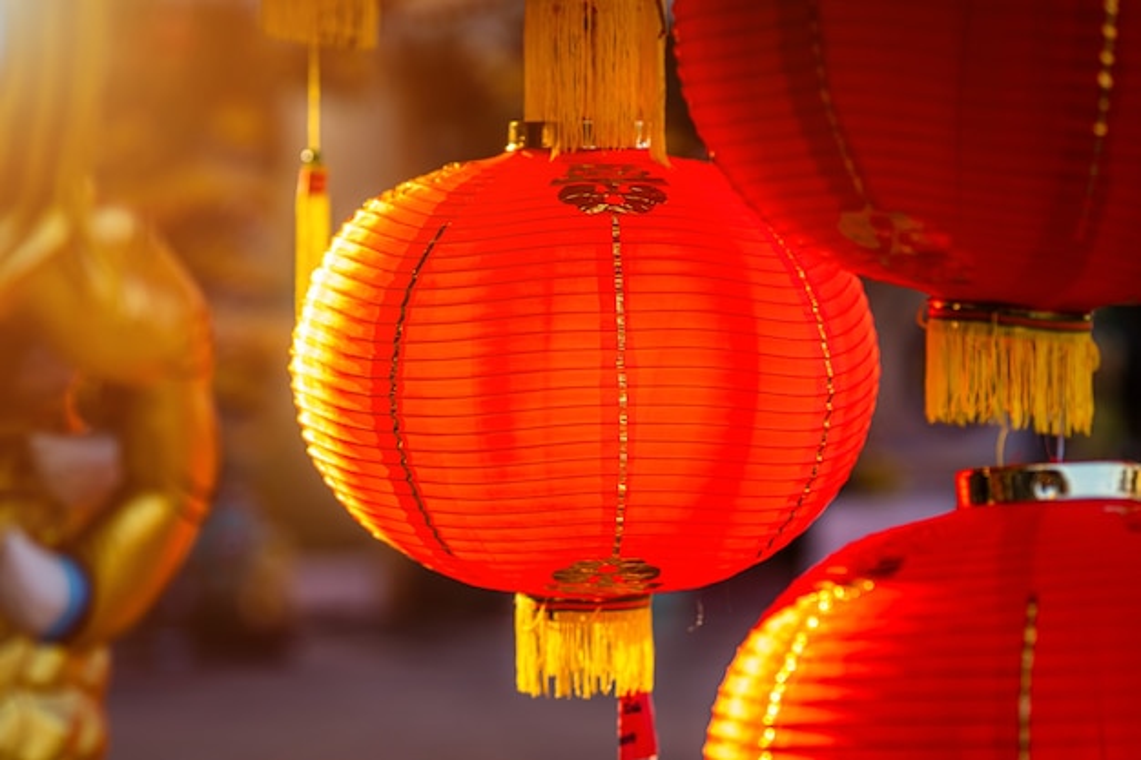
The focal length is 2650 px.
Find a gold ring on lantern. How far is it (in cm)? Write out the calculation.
Pixel: (1008, 316)
Opposite edges: (928, 308), (1092, 323)
Apparent size = √((1092 − 928)² + (323 − 308)²) = 165 px
Actual size ≈ 7.5 cm
Depth = focal length × actual size ÷ apparent size = 2650 × 7.5 ÷ 165 = 120.5 cm
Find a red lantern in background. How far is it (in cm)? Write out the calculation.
Pixel: (578, 389)
Opposite edges: (299, 339), (863, 438)
Apparent size = √((863 − 299)² + (438 − 339)²) = 573 px
Actual size ≈ 29.3 cm
Depth = focal length × actual size ÷ apparent size = 2650 × 29.3 ÷ 573 = 135.5 cm
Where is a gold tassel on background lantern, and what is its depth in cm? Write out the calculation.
Pixel: (1010, 367)
Opposite edges: (926, 352), (1092, 381)
Apparent size = √((1092 − 926)² + (381 − 352)²) = 169 px
Actual size ≈ 7.7 cm
Depth = focal length × actual size ÷ apparent size = 2650 × 7.7 ÷ 169 = 120.7 cm
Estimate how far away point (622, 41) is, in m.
1.44
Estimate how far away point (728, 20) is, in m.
1.18
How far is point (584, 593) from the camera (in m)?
1.42
